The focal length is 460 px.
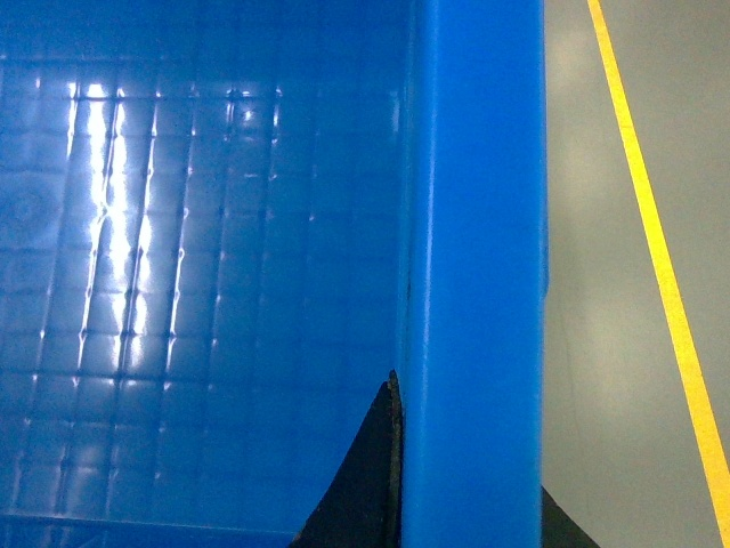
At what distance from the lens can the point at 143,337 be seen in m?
0.220

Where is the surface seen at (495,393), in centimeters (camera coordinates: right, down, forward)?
(1.7, 1.5, 6.1)

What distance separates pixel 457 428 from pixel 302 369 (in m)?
0.162

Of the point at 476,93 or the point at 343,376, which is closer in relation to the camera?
the point at 476,93

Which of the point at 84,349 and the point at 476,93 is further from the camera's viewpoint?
the point at 84,349

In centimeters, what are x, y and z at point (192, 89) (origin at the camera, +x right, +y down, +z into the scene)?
(-9.4, -10.1, 23.7)

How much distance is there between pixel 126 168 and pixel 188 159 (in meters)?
0.032

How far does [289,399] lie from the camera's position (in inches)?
8.40

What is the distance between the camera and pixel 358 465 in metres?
0.066

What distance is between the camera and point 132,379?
0.218 meters

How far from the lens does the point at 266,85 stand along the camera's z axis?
0.770 ft

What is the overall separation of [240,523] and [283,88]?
0.694ft

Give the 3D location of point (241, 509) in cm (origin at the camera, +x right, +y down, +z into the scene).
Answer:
(-6.0, 10.3, 20.6)

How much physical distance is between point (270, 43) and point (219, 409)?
18.8 centimetres

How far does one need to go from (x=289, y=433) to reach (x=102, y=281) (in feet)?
0.391

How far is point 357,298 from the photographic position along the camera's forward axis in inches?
8.67

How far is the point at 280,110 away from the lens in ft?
0.762

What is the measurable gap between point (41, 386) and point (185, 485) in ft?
0.286

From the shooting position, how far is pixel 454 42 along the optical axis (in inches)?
2.63

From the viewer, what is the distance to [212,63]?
238mm

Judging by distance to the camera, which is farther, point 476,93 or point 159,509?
point 159,509
